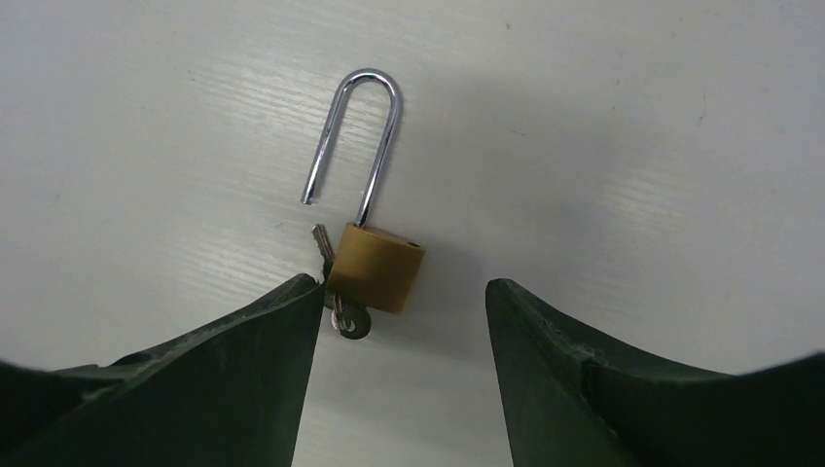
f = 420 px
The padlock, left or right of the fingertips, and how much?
left: 9 mm

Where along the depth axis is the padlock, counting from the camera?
about 149 mm

